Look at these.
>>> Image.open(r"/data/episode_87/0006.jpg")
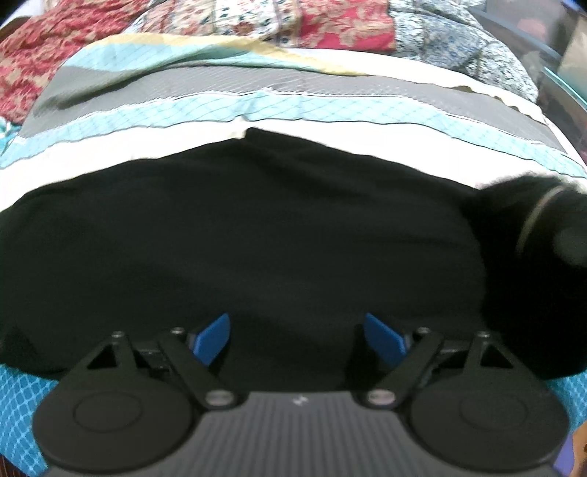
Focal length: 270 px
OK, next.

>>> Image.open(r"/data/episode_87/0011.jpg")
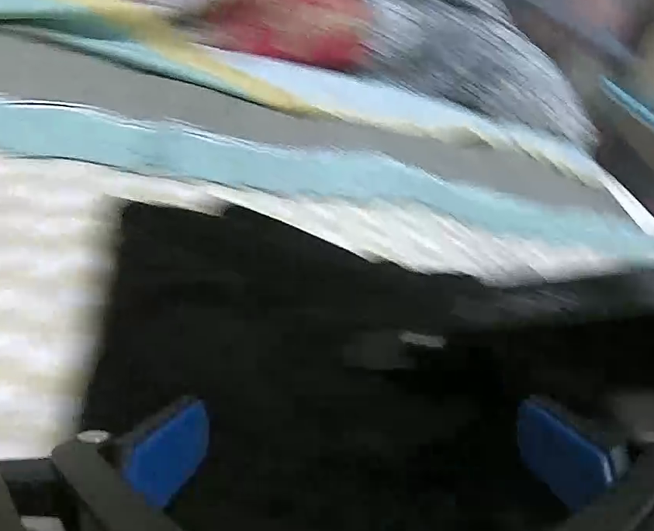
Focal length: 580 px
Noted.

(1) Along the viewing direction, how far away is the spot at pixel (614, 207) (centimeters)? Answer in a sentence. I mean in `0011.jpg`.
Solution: The camera is separated from the spot at pixel (614, 207) by 79.0 cm.
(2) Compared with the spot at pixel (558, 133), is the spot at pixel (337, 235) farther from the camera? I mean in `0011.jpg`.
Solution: No.
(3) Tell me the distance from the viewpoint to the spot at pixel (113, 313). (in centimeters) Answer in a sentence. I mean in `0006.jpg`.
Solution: Relative to the camera, the spot at pixel (113, 313) sits at a depth of 15.0 cm.
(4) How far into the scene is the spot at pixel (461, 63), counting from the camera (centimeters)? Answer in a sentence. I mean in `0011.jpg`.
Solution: The distance between the lens and the spot at pixel (461, 63) is 83.1 cm.
